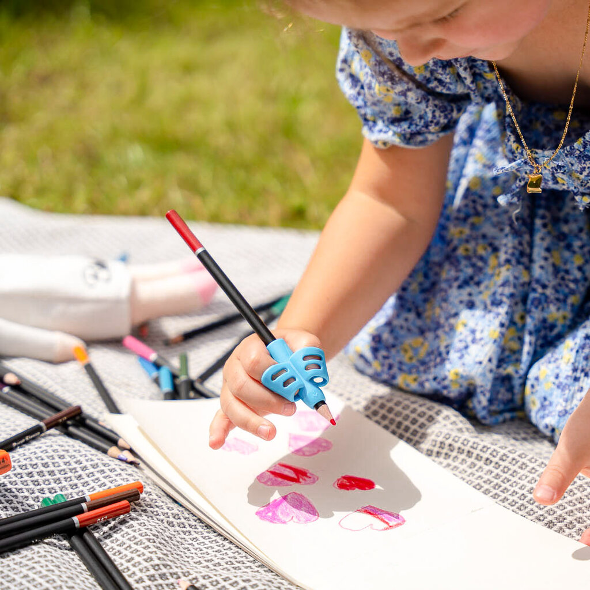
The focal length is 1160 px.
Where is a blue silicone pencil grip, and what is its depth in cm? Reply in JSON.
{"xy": [297, 373], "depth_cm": 67.8}
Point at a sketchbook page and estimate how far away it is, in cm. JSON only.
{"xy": [173, 479], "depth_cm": 70.9}
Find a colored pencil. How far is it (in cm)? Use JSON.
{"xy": [231, 292], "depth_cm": 70.2}
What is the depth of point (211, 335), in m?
0.96
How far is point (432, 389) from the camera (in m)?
0.82
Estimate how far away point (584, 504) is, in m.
0.71
